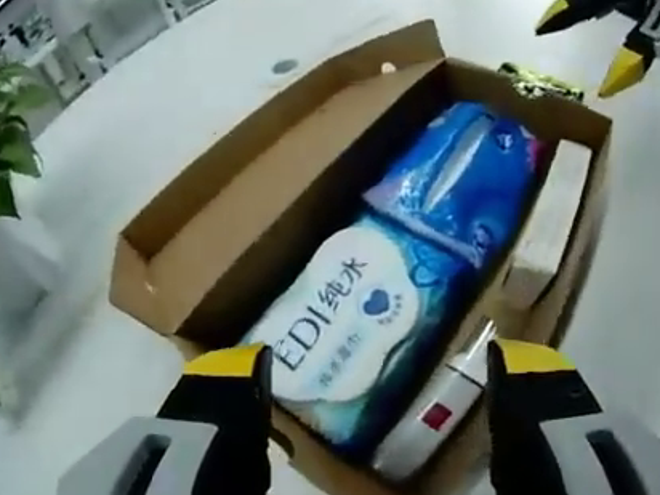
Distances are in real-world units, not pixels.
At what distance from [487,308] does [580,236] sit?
3.43 inches

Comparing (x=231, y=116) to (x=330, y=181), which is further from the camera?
(x=231, y=116)

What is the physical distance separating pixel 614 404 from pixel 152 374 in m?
0.36

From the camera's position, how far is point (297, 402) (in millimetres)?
170

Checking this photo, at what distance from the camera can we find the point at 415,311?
0.17m

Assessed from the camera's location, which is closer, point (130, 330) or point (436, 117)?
point (436, 117)

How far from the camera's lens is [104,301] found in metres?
0.30

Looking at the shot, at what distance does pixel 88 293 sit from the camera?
314mm

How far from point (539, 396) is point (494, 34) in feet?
1.74

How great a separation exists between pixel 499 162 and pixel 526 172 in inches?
1.08

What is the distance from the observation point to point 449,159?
225 mm

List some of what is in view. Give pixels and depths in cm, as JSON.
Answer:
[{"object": "open cardboard shoe box", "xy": [245, 172], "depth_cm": 32.5}, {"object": "blue soft pack", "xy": [463, 180], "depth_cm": 21.4}, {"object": "white tube", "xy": [436, 404], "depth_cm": 17.7}, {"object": "long white carton", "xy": [553, 220], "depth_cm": 17.7}, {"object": "white table", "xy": [212, 53], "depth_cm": 53.7}, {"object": "white-and-blue wipes pack", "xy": [348, 324], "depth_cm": 18.0}]

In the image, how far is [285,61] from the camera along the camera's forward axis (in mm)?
454

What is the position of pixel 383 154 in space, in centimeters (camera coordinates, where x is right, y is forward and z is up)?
(3.8, 23.7, 6.7)

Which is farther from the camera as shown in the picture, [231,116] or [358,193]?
[231,116]

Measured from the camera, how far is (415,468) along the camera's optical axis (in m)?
0.16

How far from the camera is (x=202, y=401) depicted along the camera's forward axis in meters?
0.08

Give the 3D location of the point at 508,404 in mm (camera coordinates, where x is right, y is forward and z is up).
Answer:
(42, 69, -41)
